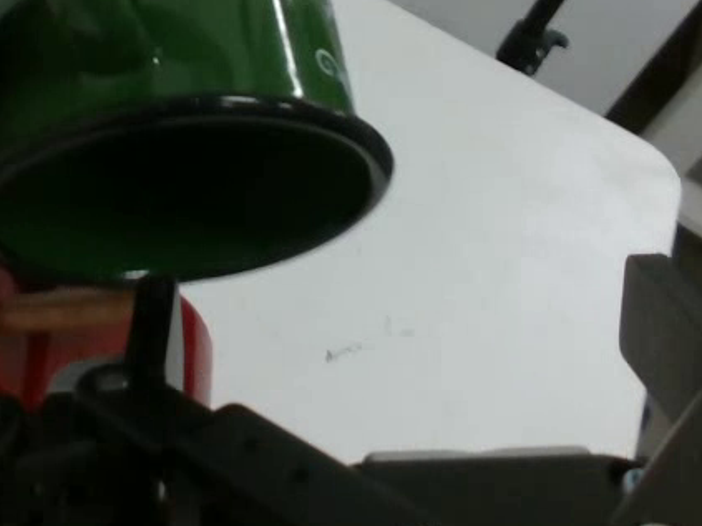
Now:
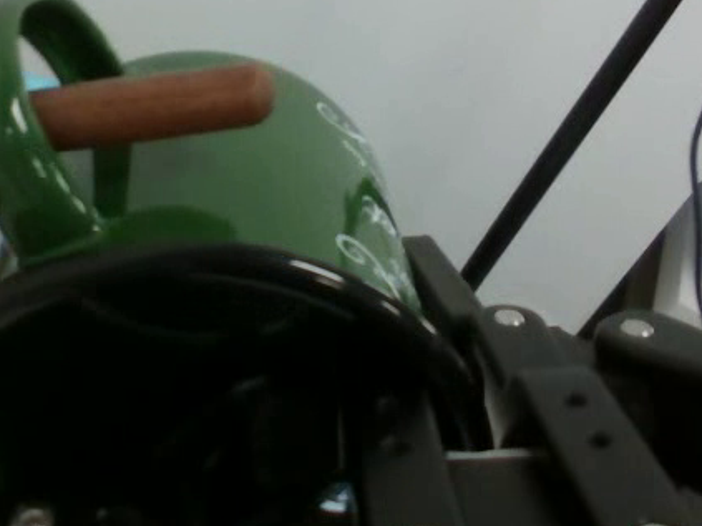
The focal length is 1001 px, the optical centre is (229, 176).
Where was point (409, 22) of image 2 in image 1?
out of view
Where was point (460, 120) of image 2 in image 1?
out of view
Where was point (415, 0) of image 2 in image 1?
out of view
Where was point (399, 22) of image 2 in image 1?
out of view
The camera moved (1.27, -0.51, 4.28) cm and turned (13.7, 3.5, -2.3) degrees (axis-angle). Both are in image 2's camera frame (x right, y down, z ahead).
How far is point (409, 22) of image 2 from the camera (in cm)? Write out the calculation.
Match in image 1: out of view, so can't triangulate
Depth: about 90.6 cm
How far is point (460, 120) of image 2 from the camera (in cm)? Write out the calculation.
Match in image 1: out of view, so can't triangulate
Depth: about 94.7 cm
